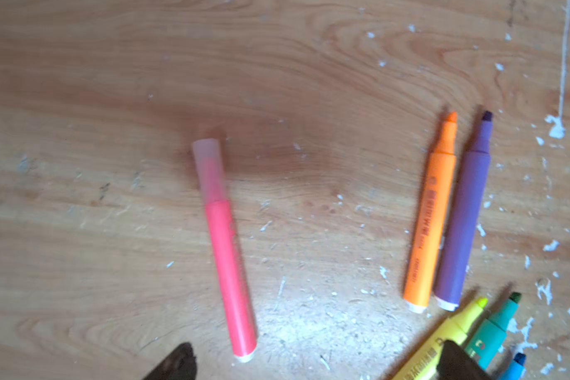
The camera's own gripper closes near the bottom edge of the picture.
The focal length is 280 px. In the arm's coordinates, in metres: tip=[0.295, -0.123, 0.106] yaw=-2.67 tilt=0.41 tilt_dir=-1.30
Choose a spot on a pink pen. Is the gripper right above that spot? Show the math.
Pink pen: at (231, 277)
Going straight down, the gripper lands at: (299, 269)
Offset right in the picture ≈ -0.043 m
Offset up in the picture ≈ -0.001 m
Picture right, in the arm's axes = (cos(yaw), sin(yaw)) = (cos(-2.67), sin(-2.67)) = (-0.891, -0.454)
Picture up, in the arm's axes = (-sin(yaw), cos(yaw)) = (0.454, -0.891)
Move = offset right × picture right + offset up × picture up = -0.043 × (-0.891, -0.454) + (-0.001) × (0.454, -0.891) = (0.038, 0.020) m
Goal = tip + move = (0.295, -0.123) + (0.038, 0.020) = (0.333, -0.103) m
Length of the move = √(0.038² + 0.020²) = 0.043 m
Lined up (within 0.02 m)? 0.043 ≥ 0.02, so no
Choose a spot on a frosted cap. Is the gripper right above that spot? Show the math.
Frosted cap: at (209, 165)
Going straight down, the gripper lands at: (299, 269)
Offset right in the picture ≈ -0.054 m
Offset up in the picture ≈ 0.064 m
Picture right, in the arm's axes = (cos(yaw), sin(yaw)) = (cos(-2.67), sin(-2.67)) = (-0.891, -0.454)
Picture up, in the arm's axes = (-sin(yaw), cos(yaw)) = (0.454, -0.891)
Move = offset right × picture right + offset up × picture up = -0.054 × (-0.891, -0.454) + 0.064 × (0.454, -0.891) = (0.077, -0.033) m
Goal = tip + move = (0.295, -0.123) + (0.077, -0.033) = (0.372, -0.156) m
Length of the move = √(0.077² + (-0.033)²) = 0.084 m
Lined up (within 0.02 m)? 0.084 ≥ 0.02, so no
